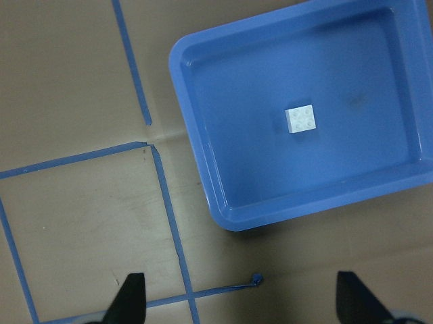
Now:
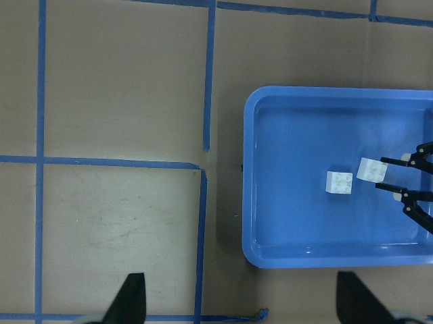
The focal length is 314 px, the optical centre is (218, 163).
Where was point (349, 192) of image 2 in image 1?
[313, 126]
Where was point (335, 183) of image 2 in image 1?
[294, 121]
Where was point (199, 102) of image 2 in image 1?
[127, 74]
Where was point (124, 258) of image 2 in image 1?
[101, 254]
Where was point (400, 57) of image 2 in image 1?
out of view
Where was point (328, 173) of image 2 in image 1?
[285, 112]
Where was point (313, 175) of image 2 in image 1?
[271, 119]
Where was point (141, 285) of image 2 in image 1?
on the gripper
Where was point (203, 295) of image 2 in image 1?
[189, 272]
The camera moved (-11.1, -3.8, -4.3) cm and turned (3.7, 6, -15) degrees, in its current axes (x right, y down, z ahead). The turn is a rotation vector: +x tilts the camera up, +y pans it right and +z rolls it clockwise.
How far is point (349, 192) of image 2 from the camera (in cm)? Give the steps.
Same point in image 1: (313, 126)
Lens distortion: small
Without the rotation = (313, 126) rotated by (-3.7, -6, 15) degrees = (282, 168)
Shift in x = 282 - 349 = -67 px
Pixels from centre = 282 - 218 = 64 px
Depth = (focal length * move right - pixels from centre * move ahead) / shift = (314 * (-11.1) - 64 * (-4.3)) / (-67) = (-3485.4 - (-275.2)) / (-67) = -3210.2 / (-67) = 47.9 cm
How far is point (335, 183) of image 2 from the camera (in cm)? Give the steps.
Same point in image 1: (294, 121)
Lens distortion: small
Without the rotation = (294, 121) rotated by (-3.7, -6, 15) degrees = (265, 158)
Shift in x = 265 - 335 = -70 px
Pixels from centre = 265 - 218 = 47 px
Depth = (focal length * move right - pixels from centre * move ahead) / shift = (314 * (-11.1) - 47 * (-4.3)) / (-70) = (-3485.4 - (-202.1)) / (-70) = -3283.3 / (-70) = 46.9 cm
